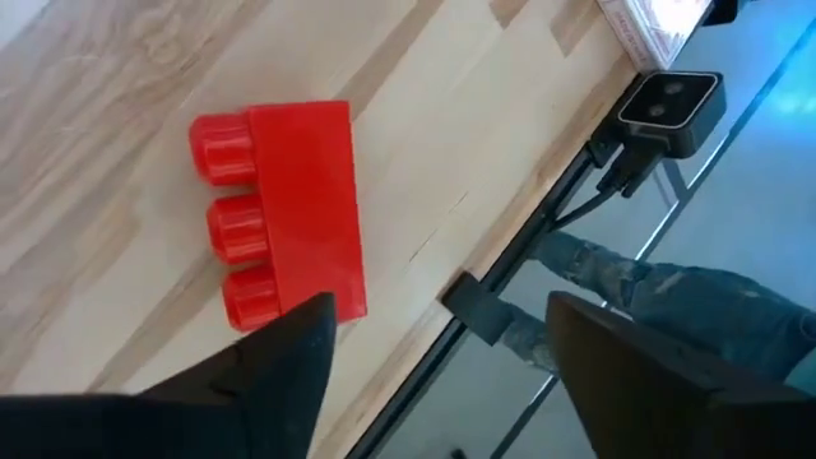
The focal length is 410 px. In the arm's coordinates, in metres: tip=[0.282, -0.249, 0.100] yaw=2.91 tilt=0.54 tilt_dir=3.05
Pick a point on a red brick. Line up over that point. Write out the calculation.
Red brick: pixel (295, 205)
Going straight down, the gripper lands at: (341, 235)
Error right in the image ≈ -0.019 m
Error up in the image ≈ 0.014 m
Image right, in the arm's axes = (cos(yaw), sin(yaw)) = (cos(2.91), sin(2.91)) = (-0.973, 0.230)
Image up, in the arm's axes = (-sin(yaw), cos(yaw)) = (-0.230, -0.973)
Move = error right · image right + error up · image up = -0.019 · (-0.973, 0.230) + 0.014 · (-0.230, -0.973) = (0.015, -0.018) m
Goal = tip + move = (0.282, -0.249) + (0.015, -0.018) = (0.297, -0.267) m
Distance to move = √(0.015² + (-0.018)²) = 0.023 m
Already lined up (within 0.02 m)? 0.023 ≥ 0.02, so no
